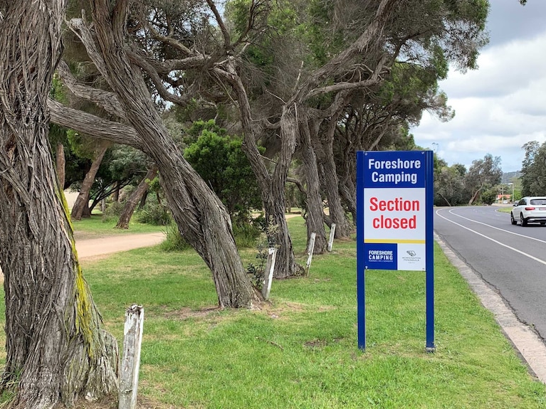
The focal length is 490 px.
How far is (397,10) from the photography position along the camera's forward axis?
11.5m

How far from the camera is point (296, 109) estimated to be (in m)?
10.6

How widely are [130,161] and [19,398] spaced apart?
33399 mm

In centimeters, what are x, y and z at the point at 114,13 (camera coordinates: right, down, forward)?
(-184, -221, 571)

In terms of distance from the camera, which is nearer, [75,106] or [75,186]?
[75,106]

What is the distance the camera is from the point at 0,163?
3.41 metres

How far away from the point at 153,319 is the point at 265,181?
4.29 m

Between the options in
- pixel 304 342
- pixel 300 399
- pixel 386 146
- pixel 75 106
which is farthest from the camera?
pixel 386 146

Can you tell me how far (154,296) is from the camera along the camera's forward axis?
865 centimetres

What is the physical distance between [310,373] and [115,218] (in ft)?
101

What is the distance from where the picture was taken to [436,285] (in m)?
9.45

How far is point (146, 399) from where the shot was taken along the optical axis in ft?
13.1

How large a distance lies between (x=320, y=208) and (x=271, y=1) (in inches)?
269

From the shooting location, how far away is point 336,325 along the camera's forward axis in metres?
6.35

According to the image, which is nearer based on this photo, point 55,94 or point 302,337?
point 302,337

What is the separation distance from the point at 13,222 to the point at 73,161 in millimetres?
35974

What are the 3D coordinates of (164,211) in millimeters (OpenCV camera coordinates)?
(-6383, 420, 29089)

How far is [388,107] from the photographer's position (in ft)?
73.6

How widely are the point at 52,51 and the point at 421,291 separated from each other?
23.4 ft

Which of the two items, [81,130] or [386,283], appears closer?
[81,130]

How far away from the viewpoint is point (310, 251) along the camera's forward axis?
10971 millimetres

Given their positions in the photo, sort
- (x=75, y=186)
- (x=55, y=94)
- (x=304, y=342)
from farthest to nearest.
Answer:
(x=75, y=186), (x=55, y=94), (x=304, y=342)

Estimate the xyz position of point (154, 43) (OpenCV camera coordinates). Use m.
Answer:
(-2.65, -3.59, 11.00)
